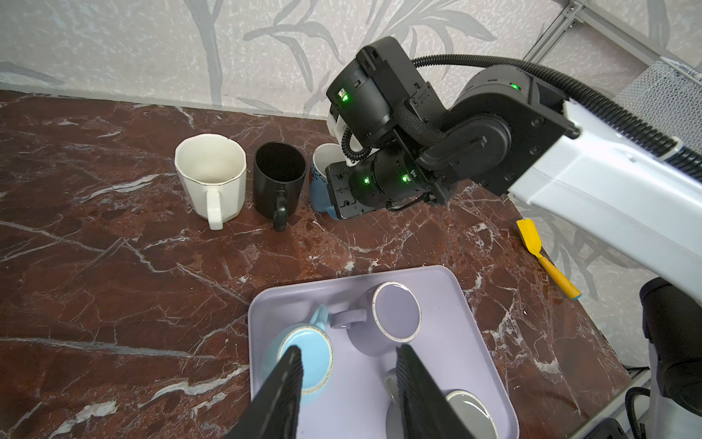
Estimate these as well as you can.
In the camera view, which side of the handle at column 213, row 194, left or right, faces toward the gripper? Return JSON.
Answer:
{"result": "right"}
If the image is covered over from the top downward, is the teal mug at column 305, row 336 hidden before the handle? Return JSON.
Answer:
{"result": "no"}
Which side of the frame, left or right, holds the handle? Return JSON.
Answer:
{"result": "left"}
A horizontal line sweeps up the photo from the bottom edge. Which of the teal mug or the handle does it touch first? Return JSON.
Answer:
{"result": "the teal mug"}
